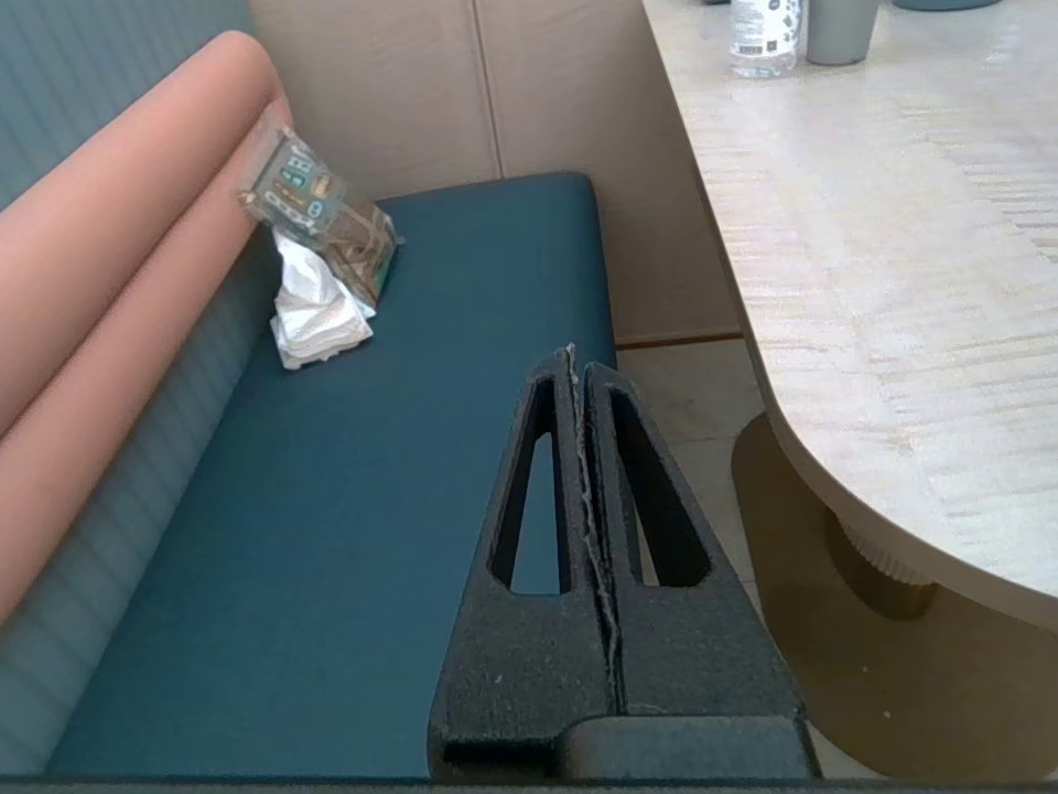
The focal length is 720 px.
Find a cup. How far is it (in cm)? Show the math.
Position in the image: (841, 34)
Endpoints: (809, 33), (871, 33)
Span in the image = 871 − 809 = 62 px
Physical span ≈ 6.1 cm
Distance = focal length × physical span / span in the image = 720 × 6.1 / 62 = 70.8 cm
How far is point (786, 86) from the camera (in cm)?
73.2
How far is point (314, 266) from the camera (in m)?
1.050
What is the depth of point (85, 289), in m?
0.699
